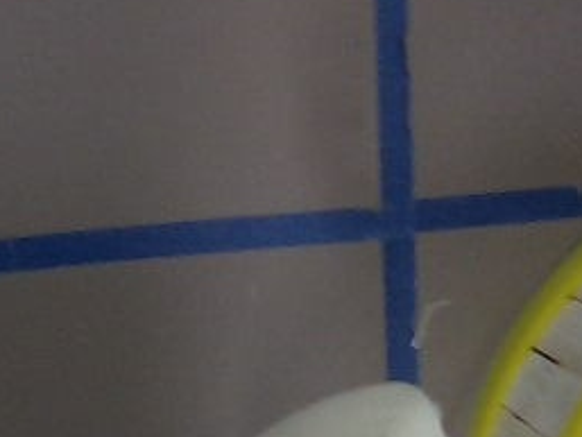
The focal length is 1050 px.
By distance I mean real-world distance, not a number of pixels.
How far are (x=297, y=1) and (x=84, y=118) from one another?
0.07 meters

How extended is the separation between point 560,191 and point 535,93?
30 millimetres

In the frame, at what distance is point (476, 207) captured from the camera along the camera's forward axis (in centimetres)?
31.2

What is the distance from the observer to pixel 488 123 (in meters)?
0.31

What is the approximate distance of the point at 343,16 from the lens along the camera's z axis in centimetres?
29.8

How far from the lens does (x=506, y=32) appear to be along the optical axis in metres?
0.31

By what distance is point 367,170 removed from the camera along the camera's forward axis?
306 mm

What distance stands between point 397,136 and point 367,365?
0.225ft

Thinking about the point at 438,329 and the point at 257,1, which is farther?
the point at 438,329

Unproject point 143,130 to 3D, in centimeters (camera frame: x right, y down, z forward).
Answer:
(-4.1, -2.5, 29.4)

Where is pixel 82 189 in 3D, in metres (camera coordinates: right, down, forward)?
(-0.059, -0.008, 0.294)

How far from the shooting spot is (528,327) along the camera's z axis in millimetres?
307

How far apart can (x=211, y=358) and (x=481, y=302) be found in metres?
0.08

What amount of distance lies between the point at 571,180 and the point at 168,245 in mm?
121

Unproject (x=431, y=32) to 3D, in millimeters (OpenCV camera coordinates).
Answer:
(40, -53, 303)

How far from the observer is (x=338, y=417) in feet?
0.52

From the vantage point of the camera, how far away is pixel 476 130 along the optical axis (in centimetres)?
30.9

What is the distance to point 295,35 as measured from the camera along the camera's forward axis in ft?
0.97

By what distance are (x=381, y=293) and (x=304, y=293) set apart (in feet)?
0.07
